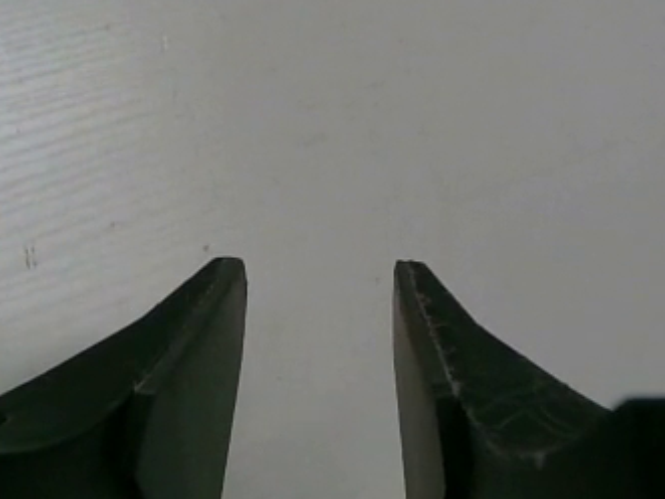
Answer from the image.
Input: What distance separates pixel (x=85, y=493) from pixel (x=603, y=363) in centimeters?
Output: 28.2 centimetres
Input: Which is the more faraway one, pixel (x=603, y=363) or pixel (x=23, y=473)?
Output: pixel (x=603, y=363)
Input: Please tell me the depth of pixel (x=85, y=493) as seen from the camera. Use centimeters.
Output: 6.7 centimetres
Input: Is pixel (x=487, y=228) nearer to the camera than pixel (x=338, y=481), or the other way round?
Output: pixel (x=338, y=481)
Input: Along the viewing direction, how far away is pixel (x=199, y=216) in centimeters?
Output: 25.6 centimetres
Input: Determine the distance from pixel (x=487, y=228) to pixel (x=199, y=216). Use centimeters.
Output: 11.3 centimetres
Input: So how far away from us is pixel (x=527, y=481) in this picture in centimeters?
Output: 4.5 centimetres
